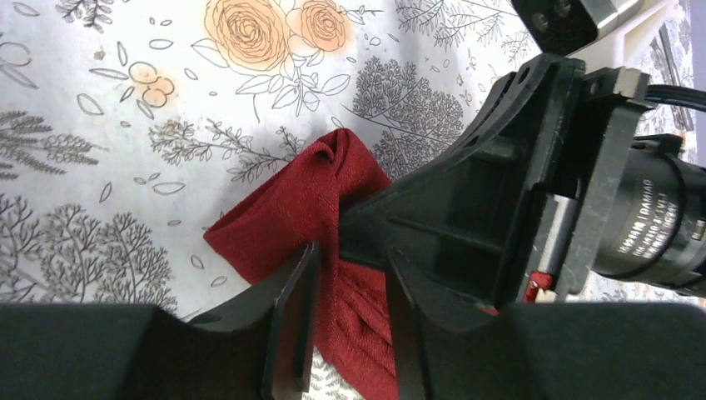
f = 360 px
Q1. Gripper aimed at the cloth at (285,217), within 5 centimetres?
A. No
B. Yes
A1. B.

